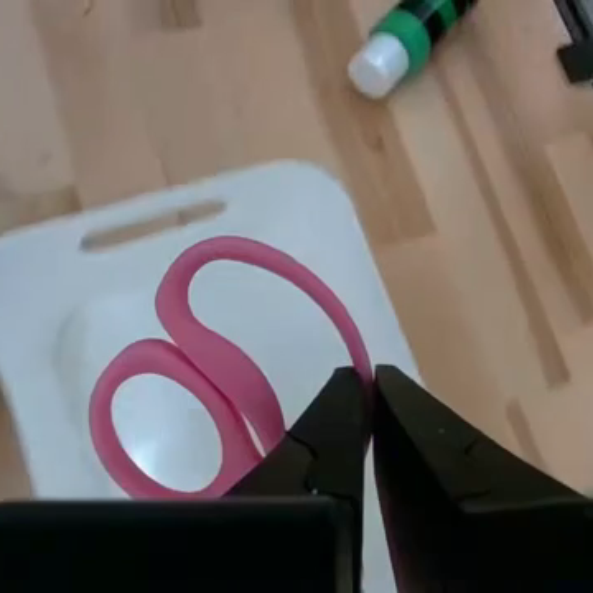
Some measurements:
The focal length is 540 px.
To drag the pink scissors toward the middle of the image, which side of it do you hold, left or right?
right
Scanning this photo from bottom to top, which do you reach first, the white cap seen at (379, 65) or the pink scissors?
the pink scissors
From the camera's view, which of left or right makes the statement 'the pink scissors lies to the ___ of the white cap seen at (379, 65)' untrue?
right
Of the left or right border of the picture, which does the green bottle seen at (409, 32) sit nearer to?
right
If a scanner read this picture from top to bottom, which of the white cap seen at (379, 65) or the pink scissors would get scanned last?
the pink scissors
